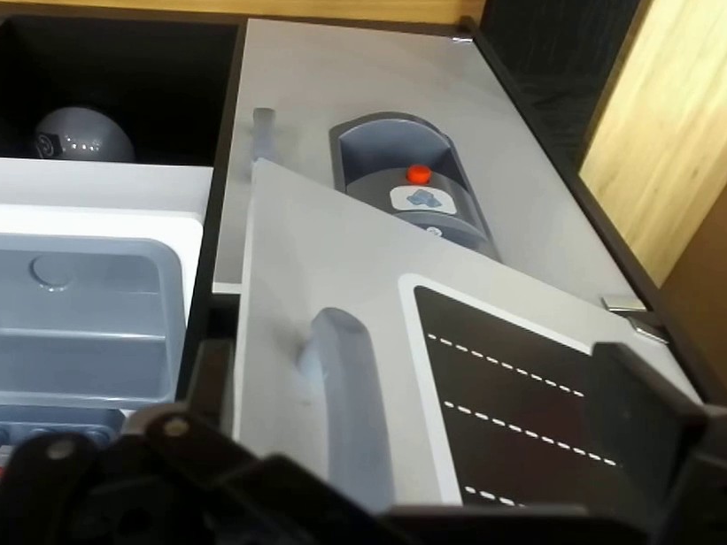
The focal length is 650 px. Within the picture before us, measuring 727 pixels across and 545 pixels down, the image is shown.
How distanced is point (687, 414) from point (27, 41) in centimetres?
86.1

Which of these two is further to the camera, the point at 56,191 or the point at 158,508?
the point at 56,191

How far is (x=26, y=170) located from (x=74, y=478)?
465 millimetres

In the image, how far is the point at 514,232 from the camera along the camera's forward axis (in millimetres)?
489

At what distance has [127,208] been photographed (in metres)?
0.444

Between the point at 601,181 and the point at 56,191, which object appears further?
the point at 601,181

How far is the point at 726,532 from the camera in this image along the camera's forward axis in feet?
0.289

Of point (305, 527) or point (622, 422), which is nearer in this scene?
point (305, 527)

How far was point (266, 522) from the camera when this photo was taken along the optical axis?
0.084 m

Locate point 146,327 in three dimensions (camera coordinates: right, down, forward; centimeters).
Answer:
(-20.2, 5.2, 58.6)

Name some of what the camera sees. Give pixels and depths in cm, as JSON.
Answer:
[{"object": "sink", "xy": [19, 319], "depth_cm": 57.4}, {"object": "grey bar handle", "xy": [352, 397], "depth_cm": 19.2}]

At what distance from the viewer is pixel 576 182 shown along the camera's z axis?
55.5cm

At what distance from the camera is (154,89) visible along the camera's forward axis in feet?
2.722

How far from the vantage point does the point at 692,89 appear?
612 millimetres

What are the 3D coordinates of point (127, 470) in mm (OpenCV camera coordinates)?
(-40, 34, 107)

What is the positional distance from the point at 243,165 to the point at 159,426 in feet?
1.394

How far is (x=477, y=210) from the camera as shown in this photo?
498 mm

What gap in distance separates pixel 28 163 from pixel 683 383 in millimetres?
484
